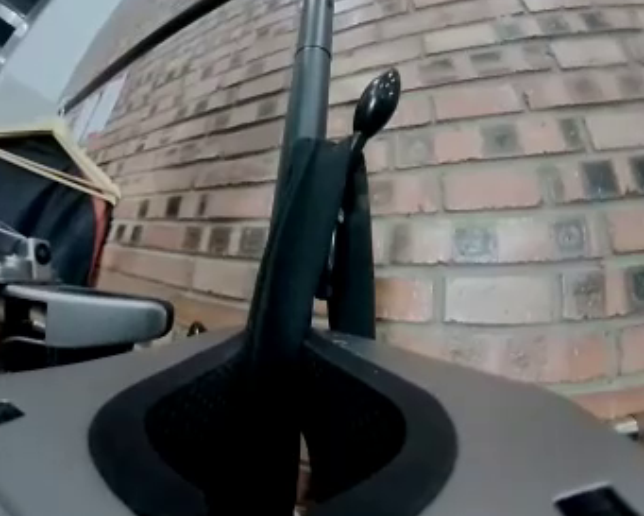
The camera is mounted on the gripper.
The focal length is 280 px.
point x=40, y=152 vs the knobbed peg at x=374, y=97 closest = the knobbed peg at x=374, y=97
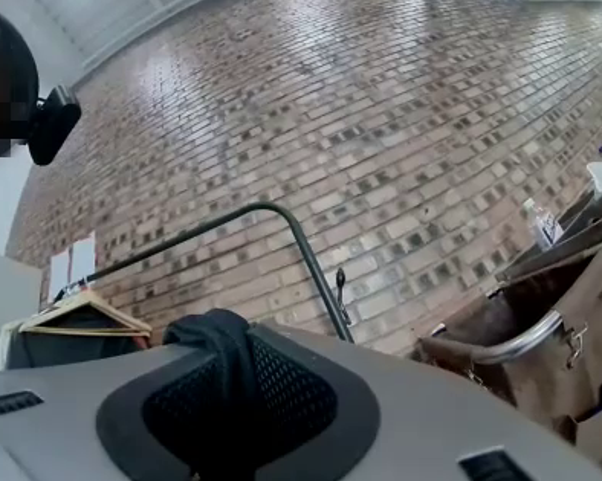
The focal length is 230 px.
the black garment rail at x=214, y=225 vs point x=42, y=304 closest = the black garment rail at x=214, y=225
